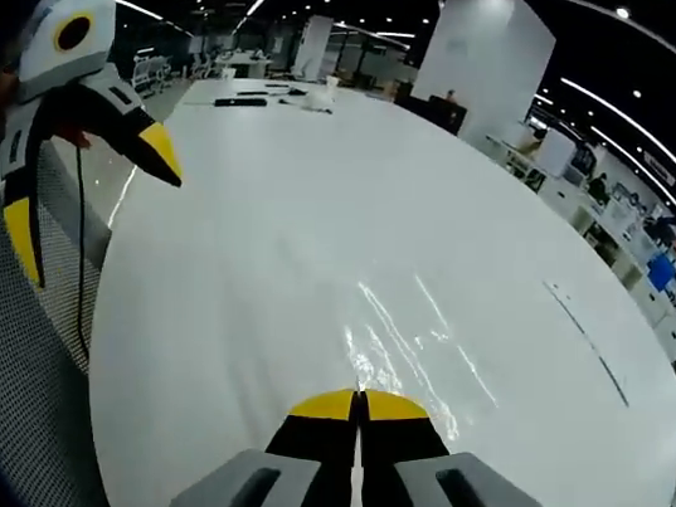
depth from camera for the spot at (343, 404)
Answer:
around 8.6 centimetres
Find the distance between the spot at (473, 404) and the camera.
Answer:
around 17.8 centimetres
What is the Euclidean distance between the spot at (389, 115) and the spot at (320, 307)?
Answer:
around 108.2 centimetres
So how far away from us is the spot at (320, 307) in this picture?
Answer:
around 22.4 centimetres
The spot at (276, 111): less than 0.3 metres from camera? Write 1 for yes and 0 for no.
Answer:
0
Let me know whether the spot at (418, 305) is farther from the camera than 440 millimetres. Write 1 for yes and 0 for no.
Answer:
0
